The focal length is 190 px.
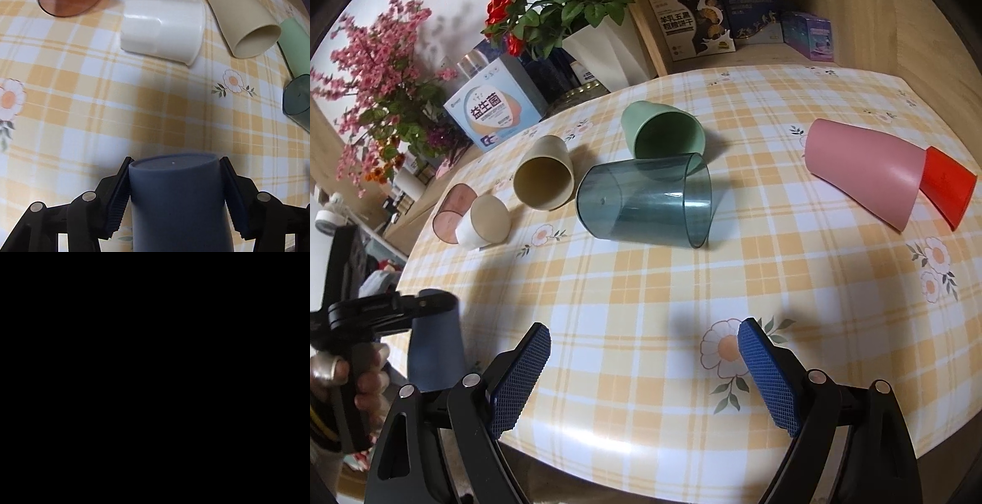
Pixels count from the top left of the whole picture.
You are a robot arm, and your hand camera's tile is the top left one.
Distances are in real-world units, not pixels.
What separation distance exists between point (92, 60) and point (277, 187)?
0.844ft

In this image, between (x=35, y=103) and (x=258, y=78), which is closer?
(x=35, y=103)

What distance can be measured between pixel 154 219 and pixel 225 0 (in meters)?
0.235

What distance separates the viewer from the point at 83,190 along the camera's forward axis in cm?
13.9

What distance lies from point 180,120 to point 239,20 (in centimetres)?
12.9

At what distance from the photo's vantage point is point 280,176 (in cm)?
20.1

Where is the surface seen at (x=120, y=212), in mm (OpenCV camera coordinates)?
(-18, 43, 86)

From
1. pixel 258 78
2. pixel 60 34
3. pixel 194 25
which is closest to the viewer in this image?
pixel 194 25

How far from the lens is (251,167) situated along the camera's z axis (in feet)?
0.620

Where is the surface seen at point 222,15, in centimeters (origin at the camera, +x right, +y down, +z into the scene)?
(8.0, -13.5, 19.1)

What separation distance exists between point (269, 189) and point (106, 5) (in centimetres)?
29.3

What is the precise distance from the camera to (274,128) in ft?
0.697

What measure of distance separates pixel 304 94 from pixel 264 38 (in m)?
0.094

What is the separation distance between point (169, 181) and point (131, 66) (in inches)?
4.86

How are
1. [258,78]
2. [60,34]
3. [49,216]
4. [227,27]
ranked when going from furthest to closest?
[258,78] → [227,27] → [60,34] → [49,216]

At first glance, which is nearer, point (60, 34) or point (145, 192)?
point (145, 192)

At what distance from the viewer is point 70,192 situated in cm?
13.6

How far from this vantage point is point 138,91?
170 mm

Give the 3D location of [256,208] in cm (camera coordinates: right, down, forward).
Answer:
(4.2, 3.7, 6.7)

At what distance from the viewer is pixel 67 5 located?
146 millimetres

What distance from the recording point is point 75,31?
162 millimetres

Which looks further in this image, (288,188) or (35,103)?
(288,188)

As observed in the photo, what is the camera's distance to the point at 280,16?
305mm
